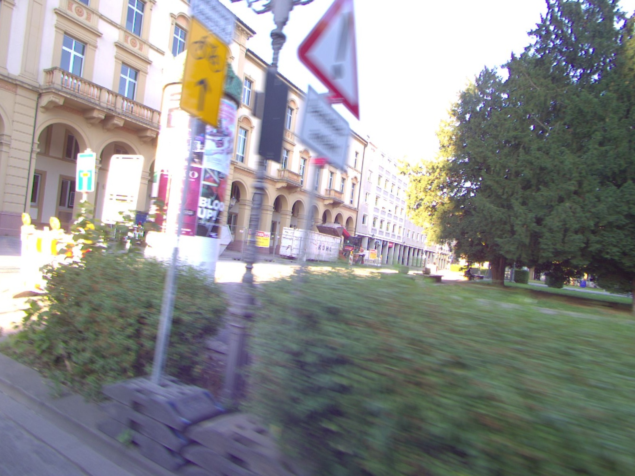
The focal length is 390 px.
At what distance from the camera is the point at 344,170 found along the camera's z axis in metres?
2.30

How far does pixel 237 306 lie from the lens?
7.65m

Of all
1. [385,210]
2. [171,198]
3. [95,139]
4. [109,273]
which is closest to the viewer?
[109,273]

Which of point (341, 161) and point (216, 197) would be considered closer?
point (341, 161)

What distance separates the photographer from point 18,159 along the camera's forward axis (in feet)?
61.5

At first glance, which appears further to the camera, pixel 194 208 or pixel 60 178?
pixel 60 178

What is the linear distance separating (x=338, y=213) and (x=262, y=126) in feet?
153

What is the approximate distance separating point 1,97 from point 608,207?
25.5 metres

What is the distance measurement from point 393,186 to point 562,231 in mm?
51319

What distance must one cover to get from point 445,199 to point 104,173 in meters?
24.6

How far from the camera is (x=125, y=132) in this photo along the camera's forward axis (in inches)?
919

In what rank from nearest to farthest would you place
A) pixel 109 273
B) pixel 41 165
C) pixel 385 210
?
pixel 109 273
pixel 41 165
pixel 385 210

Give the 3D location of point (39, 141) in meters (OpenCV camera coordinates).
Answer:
(-16.48, -5.49, 23.31)

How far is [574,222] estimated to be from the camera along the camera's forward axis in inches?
538

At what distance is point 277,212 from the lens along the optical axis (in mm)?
44250

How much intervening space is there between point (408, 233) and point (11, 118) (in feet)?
214

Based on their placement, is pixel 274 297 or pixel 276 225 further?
pixel 276 225

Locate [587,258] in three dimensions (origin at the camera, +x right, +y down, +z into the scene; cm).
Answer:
(1022, 76, 1487)

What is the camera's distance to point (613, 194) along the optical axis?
13.0 meters

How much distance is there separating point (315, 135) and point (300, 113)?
179mm

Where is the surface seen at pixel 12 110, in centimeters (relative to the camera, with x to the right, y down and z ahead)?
(-1433, -576, 1846)

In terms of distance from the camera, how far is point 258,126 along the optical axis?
2783 millimetres

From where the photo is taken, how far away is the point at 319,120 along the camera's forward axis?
205 centimetres
